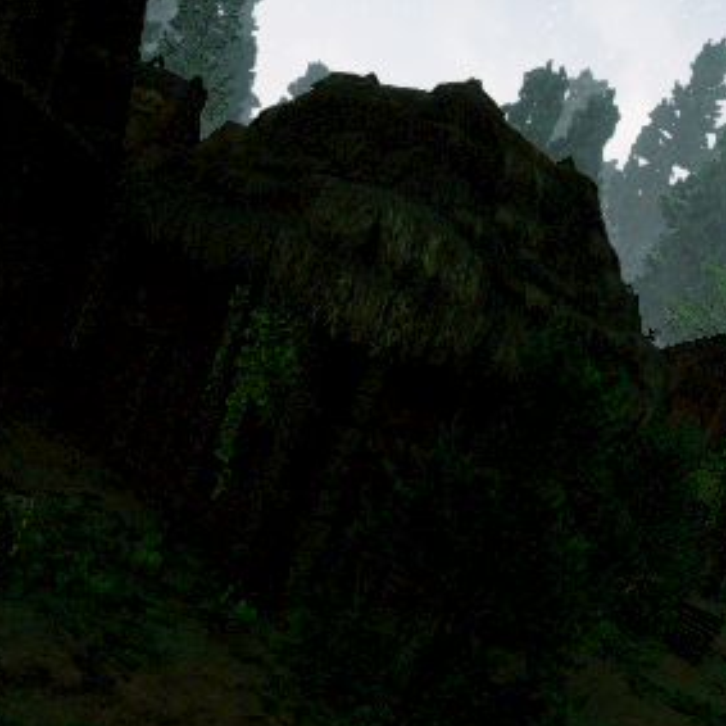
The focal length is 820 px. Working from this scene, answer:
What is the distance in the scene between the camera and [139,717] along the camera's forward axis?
19.2 ft

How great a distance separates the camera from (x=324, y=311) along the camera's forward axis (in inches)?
348

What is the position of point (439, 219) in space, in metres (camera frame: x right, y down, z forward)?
(0.87, -1.47, 9.27)

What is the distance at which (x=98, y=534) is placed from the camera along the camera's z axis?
30.9 feet

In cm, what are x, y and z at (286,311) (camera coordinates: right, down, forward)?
(-86, -52, 999)

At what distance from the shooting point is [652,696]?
11.2 meters

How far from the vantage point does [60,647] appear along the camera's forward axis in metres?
6.36

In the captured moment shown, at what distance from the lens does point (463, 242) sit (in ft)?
30.6

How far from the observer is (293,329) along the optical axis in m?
9.78

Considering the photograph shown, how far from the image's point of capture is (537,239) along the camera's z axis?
11040 mm

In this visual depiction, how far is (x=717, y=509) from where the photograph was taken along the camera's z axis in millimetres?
16348

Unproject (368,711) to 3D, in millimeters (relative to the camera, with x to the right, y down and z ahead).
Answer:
(46, 3266, 7241)
